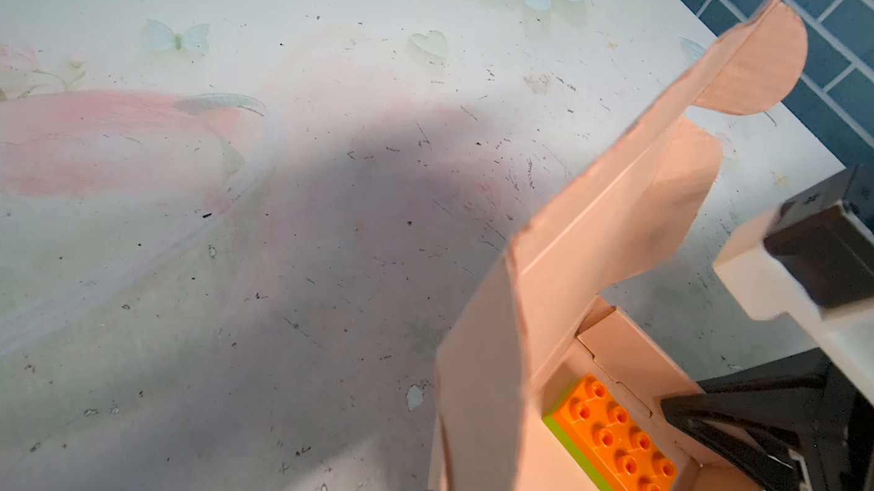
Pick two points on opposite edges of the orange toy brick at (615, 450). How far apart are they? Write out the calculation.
True size ≈ 3.7 cm
Opposite edges: (588, 474), (640, 429)
Apparent size = √((640 - 588)² + (474 - 429)²) = 69 px
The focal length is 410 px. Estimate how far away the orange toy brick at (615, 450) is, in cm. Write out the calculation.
Depth = focal length × true size / apparent size = 410 × 3.7 / 69 = 22.0 cm
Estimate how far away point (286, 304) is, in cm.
23.2
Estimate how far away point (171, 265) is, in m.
0.226
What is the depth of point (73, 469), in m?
0.177
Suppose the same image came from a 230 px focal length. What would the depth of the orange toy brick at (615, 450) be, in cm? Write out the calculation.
Depth = focal length × true size / apparent size = 230 × 3.7 / 69 = 12.3 cm
